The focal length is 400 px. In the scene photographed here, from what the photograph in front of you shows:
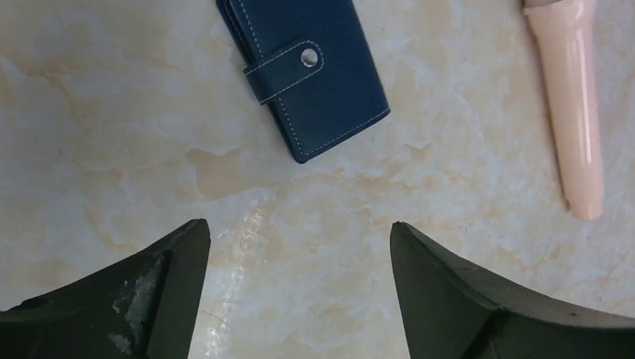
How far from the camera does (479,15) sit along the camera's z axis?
0.311 metres

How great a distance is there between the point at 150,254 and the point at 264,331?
15.9 cm

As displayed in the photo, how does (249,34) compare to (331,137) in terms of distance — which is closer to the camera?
(249,34)

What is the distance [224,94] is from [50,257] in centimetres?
11.8

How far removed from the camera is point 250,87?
223 mm

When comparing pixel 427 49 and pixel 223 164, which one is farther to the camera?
pixel 427 49

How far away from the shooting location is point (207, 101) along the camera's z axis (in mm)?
211

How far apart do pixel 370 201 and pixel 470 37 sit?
151 millimetres

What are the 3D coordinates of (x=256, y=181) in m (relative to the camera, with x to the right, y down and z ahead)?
(-0.036, 0.001, 0.231)

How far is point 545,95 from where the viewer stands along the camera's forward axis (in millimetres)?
364

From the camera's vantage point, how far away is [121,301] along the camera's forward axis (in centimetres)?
7.6

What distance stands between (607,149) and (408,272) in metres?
0.415

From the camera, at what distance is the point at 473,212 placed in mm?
331

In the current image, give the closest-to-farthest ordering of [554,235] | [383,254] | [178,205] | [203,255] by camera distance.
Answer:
1. [203,255]
2. [178,205]
3. [383,254]
4. [554,235]

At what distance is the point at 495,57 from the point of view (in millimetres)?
325

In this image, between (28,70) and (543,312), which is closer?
(543,312)

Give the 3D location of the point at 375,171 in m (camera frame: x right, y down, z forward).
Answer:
(0.039, -0.005, 0.275)

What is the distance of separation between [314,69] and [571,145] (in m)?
0.265

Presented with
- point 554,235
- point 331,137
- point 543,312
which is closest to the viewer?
point 543,312

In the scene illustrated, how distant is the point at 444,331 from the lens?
9.4cm

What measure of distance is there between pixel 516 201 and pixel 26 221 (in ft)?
1.180

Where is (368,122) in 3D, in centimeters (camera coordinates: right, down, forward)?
(3.0, -3.4, 24.1)

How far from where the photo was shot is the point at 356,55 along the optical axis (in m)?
0.232
